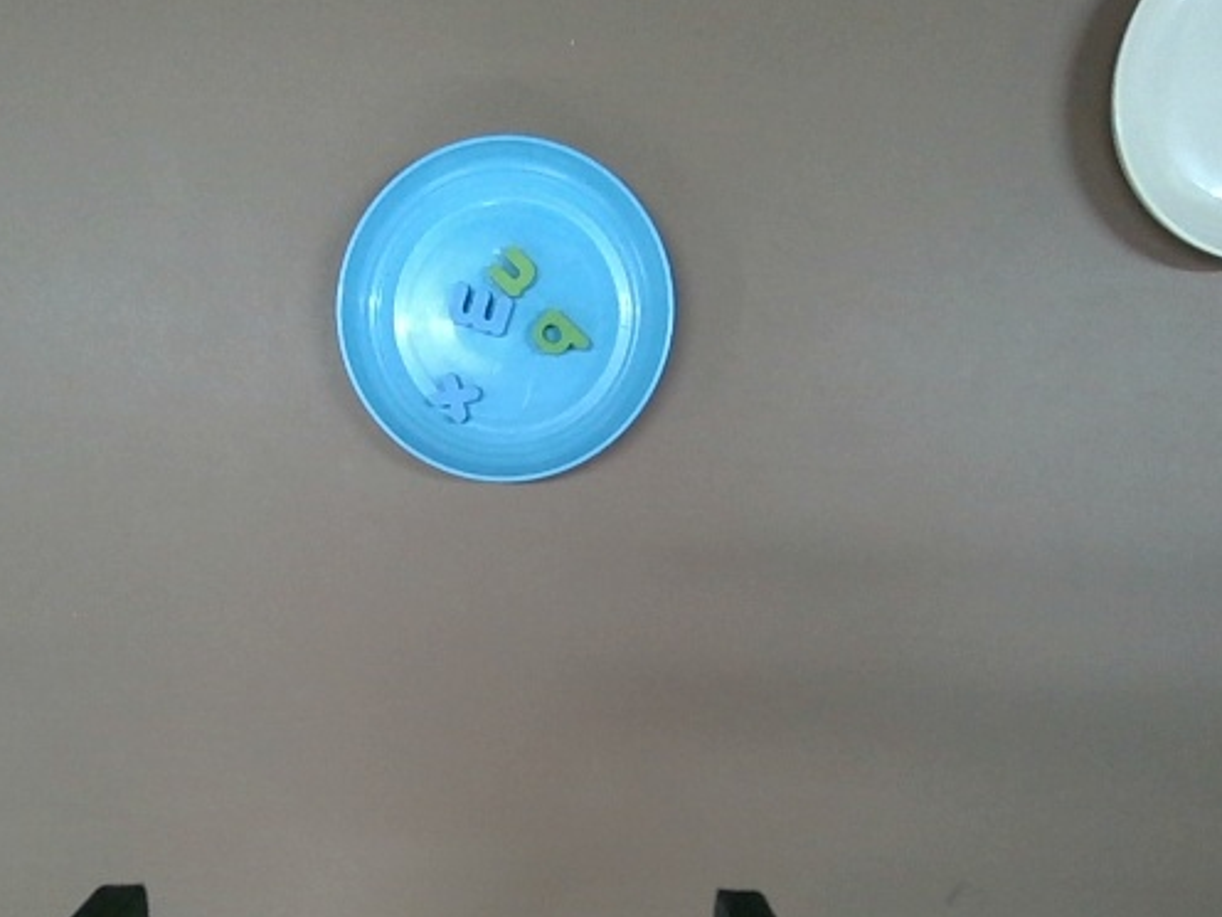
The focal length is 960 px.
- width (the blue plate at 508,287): 0.199 m
